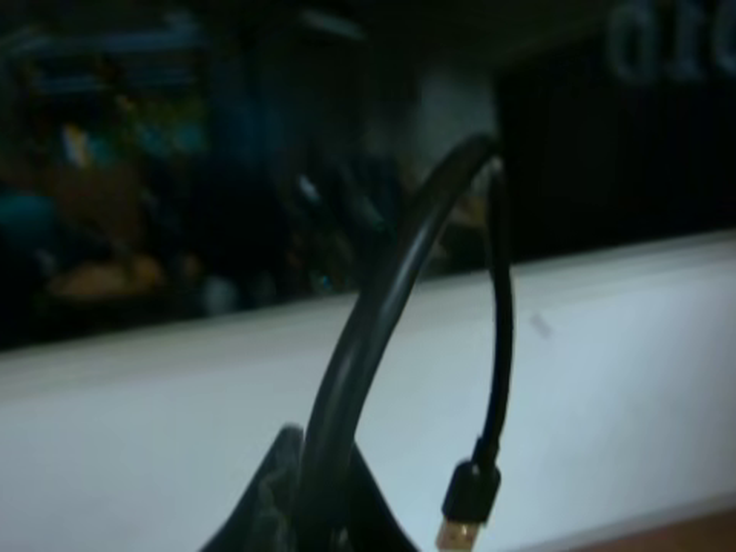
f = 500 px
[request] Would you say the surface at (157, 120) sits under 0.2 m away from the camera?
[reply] no
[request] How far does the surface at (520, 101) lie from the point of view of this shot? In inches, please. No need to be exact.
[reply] roughly 24 in
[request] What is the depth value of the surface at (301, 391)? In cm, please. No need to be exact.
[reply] roughly 57 cm
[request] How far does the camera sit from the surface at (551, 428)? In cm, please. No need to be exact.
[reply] roughly 68 cm
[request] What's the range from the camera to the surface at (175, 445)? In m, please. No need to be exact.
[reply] roughly 0.54 m
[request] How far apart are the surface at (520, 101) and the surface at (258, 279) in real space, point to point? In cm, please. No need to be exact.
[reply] roughly 38 cm
